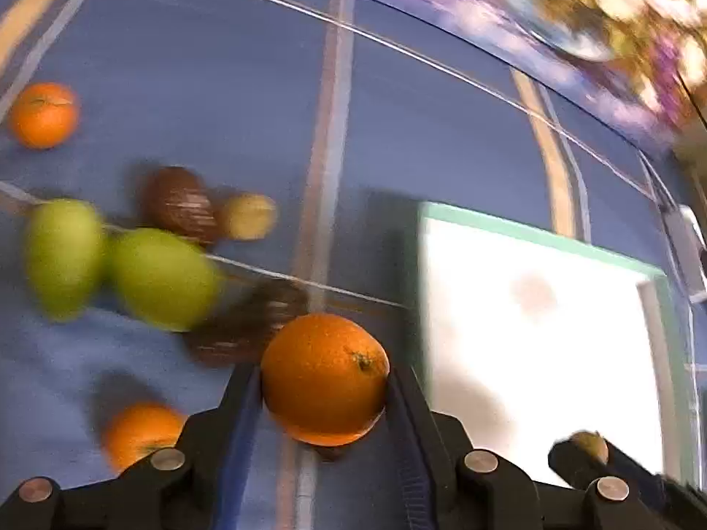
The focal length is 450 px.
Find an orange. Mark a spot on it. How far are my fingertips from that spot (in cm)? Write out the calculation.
Where the fingertips would meet: at (316, 373), depth: about 13.1 cm
Orange: at (325, 370), depth: about 10.5 cm
Forward = object depth - fingertip depth = 10.5 - 13.1 = -2.6 cm
Right of the fingertips: about 0.2 cm
Down from the fingertips: about -0.7 cm
Total distance = sqrt(forward^2 + right^2 + down^2) = sqrt((-2.6)^2 + 0.2^2 + (-0.7)^2) = 2.7 cm
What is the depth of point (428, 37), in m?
0.371
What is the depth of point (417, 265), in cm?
22.9
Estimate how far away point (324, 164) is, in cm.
26.2
